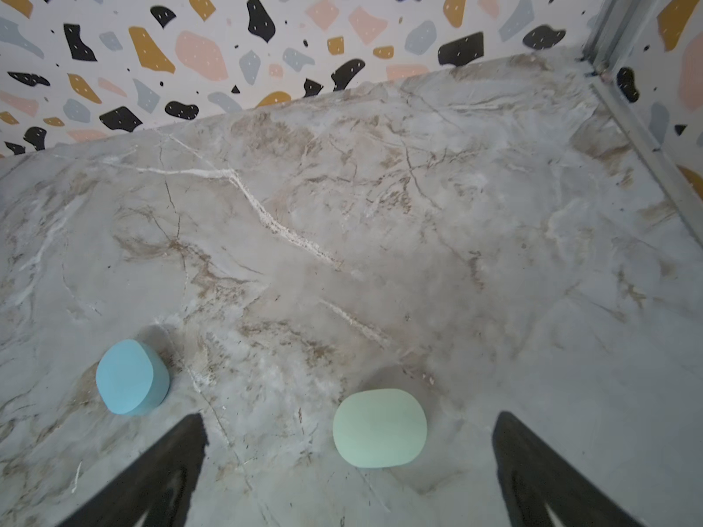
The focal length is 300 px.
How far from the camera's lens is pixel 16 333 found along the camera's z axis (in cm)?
29.6

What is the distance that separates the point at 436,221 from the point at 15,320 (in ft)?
1.436

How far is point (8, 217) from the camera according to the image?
38.7 centimetres

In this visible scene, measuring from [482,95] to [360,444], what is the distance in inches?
14.05

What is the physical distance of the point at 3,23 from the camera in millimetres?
340

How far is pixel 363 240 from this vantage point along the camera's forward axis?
0.909ft

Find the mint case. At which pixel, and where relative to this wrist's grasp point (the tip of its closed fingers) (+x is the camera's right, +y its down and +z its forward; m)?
(379,427), offset (0.018, 0.046, 0.089)

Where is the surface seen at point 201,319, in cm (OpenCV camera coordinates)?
(-13.6, 4.8, 26.8)

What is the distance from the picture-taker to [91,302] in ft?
0.977

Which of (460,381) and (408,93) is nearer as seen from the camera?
(460,381)

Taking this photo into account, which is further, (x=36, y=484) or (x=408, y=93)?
(x=408, y=93)

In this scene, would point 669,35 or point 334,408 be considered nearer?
point 334,408

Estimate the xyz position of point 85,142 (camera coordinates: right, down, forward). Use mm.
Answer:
(-399, -169, 438)

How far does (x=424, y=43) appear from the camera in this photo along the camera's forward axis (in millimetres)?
369

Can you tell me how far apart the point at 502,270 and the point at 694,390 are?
0.418 ft

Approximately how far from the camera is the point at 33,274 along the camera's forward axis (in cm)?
33.0

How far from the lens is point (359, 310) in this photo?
9.70 inches

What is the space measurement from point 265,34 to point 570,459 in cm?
47.7
